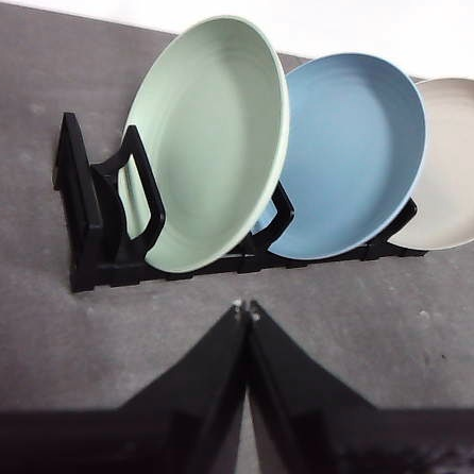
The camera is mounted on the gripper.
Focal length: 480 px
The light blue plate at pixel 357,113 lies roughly 36.6 cm from the fingertips.
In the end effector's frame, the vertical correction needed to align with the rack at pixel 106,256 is 8.9 cm down.
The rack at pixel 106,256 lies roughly 27.3 cm from the fingertips.
